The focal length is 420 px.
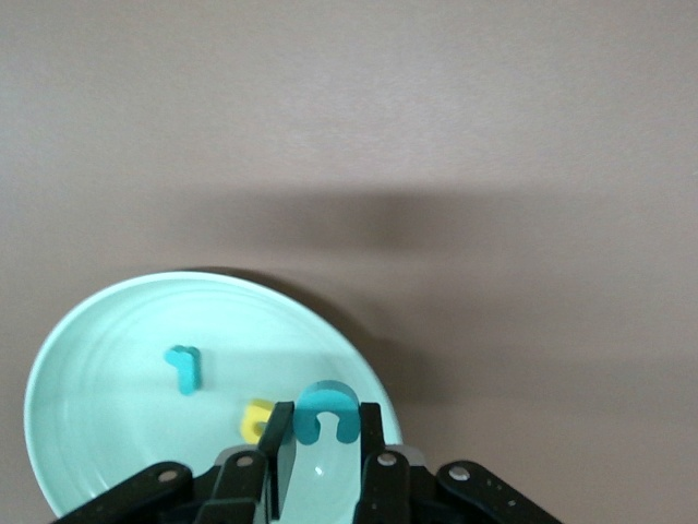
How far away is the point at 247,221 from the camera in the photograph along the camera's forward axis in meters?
0.210

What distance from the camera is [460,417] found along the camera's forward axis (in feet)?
0.739

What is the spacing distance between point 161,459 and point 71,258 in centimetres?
12.3

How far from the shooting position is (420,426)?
0.228 meters

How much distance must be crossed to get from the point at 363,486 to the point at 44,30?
0.241 m

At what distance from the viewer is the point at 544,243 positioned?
0.200 meters

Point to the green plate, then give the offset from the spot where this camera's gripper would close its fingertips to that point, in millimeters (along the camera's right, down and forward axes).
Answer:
(99, 372), offset (-126, -5, 62)

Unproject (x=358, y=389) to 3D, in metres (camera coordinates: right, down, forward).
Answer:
(0.003, 0.061, 0.210)

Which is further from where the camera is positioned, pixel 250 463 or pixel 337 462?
pixel 337 462

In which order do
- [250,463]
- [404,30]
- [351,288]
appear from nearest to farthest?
[250,463]
[404,30]
[351,288]

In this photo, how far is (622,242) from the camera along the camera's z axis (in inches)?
7.76

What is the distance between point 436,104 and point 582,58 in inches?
2.53

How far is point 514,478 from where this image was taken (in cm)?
23.1

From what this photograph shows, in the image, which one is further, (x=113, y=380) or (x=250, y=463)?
(x=113, y=380)

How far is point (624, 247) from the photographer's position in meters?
0.197

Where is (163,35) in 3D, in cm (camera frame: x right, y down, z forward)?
(-8.8, -10.7, 19.4)

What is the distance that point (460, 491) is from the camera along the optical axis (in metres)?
0.102

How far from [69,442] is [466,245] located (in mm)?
237
